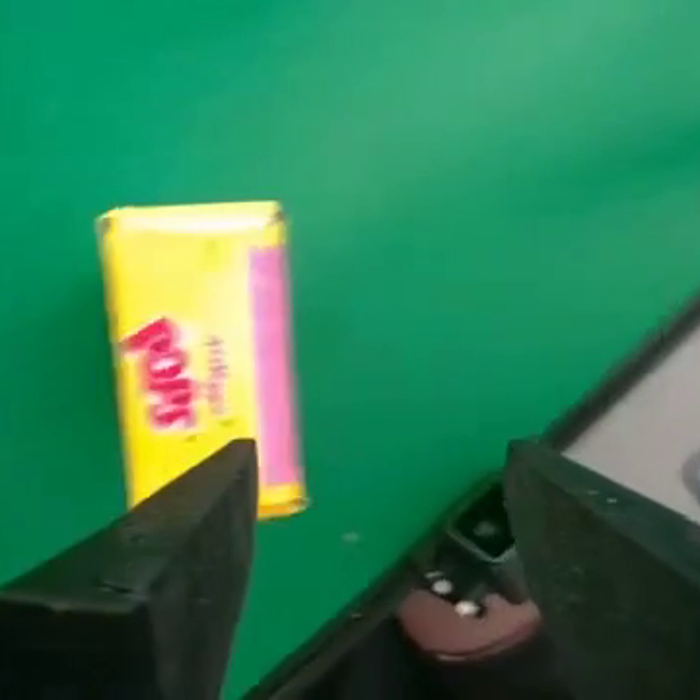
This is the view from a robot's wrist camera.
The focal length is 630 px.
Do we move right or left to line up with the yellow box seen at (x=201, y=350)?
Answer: left
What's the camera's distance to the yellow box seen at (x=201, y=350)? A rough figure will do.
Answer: about 14 cm
